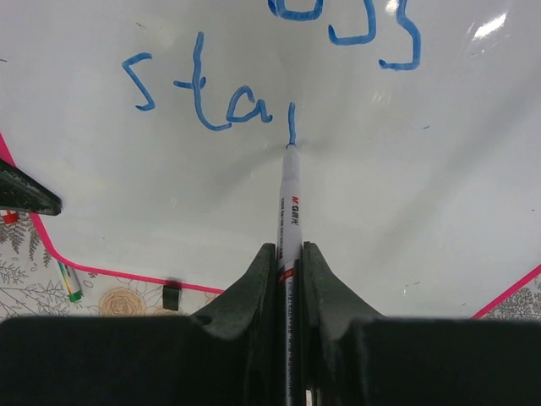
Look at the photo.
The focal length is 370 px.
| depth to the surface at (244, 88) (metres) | 0.168 |
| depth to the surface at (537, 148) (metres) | 0.171 |
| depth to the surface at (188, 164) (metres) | 0.207 |
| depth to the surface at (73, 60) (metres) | 0.167 |
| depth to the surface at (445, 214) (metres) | 0.212 |
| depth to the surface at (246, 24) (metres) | 0.146 |
